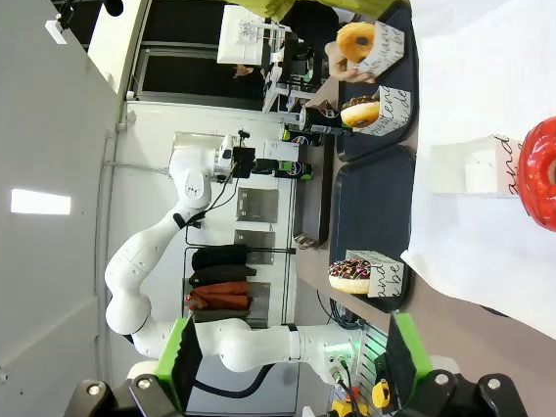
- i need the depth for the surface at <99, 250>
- 3633 millimeters
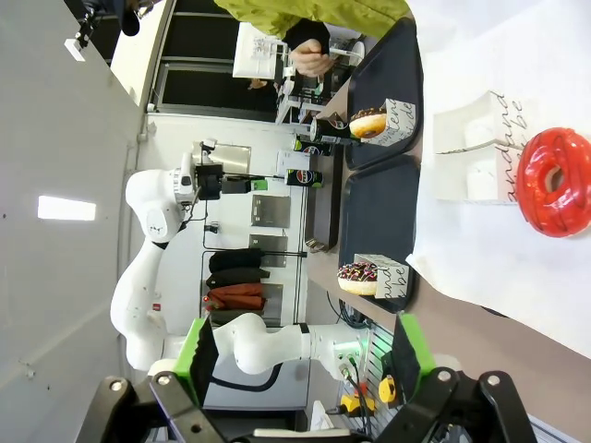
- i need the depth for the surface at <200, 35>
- 4019 millimeters
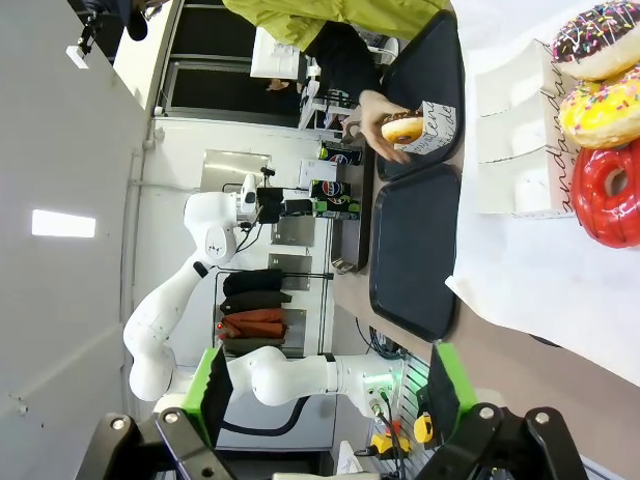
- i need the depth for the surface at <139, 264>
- 3971 millimeters
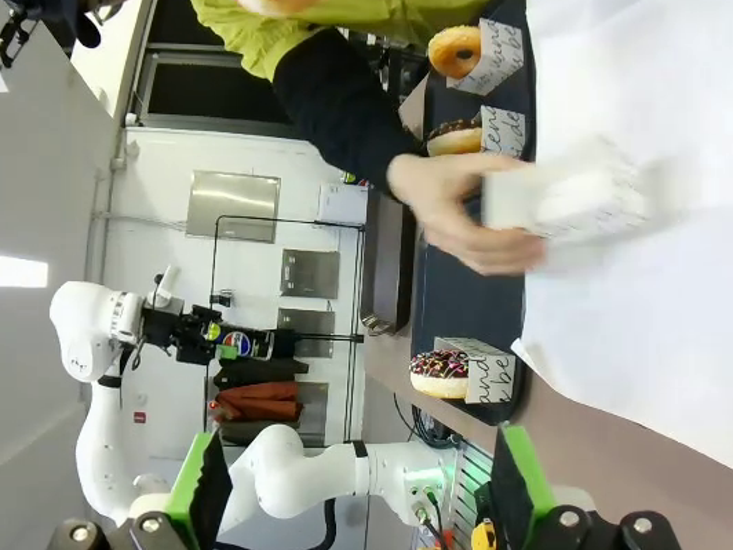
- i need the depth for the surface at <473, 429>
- 594 millimeters
